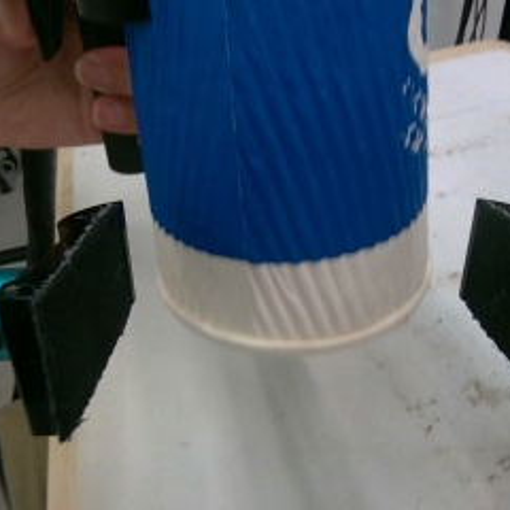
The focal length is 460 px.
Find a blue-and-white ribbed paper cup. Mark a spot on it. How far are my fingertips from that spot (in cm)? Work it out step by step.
Where the fingertips would meet: pixel (297, 289), depth ≈ 11.2 cm
Blue-and-white ribbed paper cup: pixel (281, 81), depth ≈ 7.8 cm
Ahead = object depth - fingertip depth = 7.8 - 11.2 = -3.4 cm
Right of the fingertips ≈ -0.5 cm
Down from the fingertips ≈ -3.7 cm
Straight-line distance = sqrt(ahead^2 + right^2 + down^2) = sqrt((-3.4)^2 + (-0.5)^2 + (-3.7)^2) = 5.0 cm
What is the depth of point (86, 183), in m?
0.393
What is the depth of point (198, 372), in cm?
22.6
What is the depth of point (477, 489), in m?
0.170
